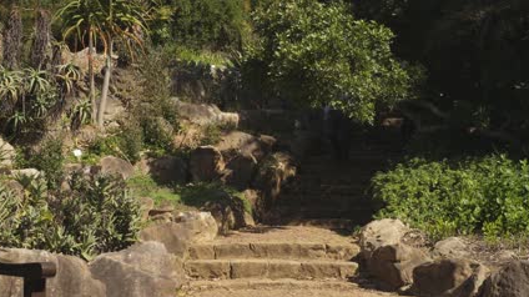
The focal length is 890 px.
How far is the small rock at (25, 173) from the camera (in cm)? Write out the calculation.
Opposite edges: (10, 171), (40, 173)
Real size ≈ 37.1 cm
Size in pixels = √((40 - 10)² + (173 - 171)²) = 30 px
Depth = focal length · real size / size in pixels = 890 · 37.1 / 30 = 1100.6 cm
